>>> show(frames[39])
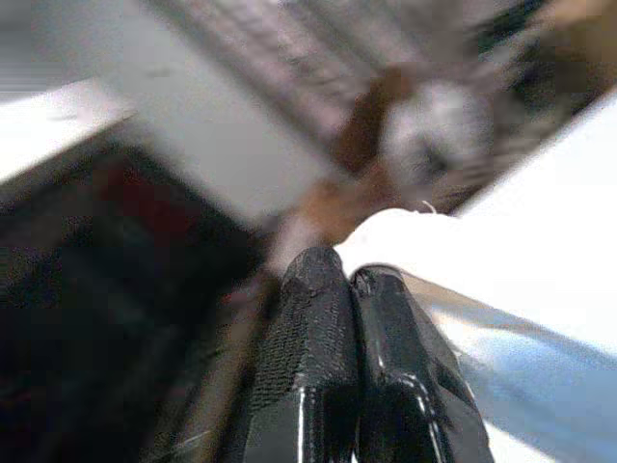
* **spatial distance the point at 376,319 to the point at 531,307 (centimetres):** 3.4
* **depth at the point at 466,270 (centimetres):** 8.3
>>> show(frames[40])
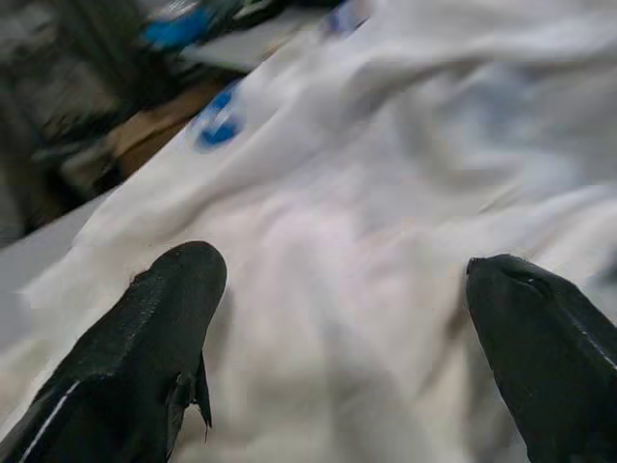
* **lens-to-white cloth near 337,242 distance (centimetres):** 12.5
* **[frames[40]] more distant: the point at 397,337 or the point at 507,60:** point at 507,60
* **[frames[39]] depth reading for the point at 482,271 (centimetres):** 8.3
